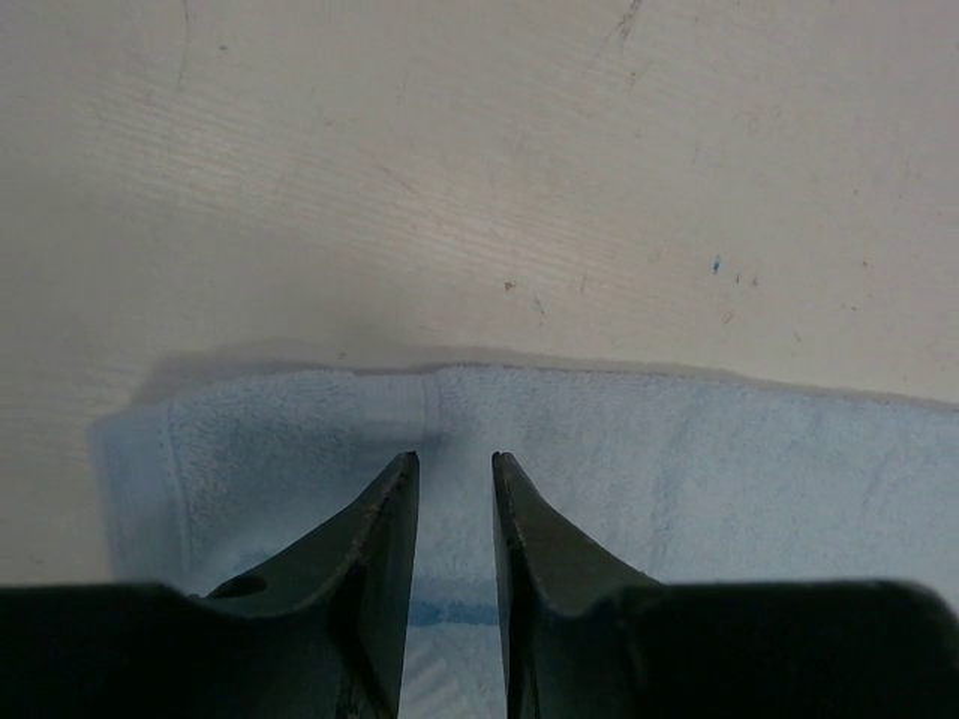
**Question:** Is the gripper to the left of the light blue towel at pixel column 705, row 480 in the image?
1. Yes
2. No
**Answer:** 1

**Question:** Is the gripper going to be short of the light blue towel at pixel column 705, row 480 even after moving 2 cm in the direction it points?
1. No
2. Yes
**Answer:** 2

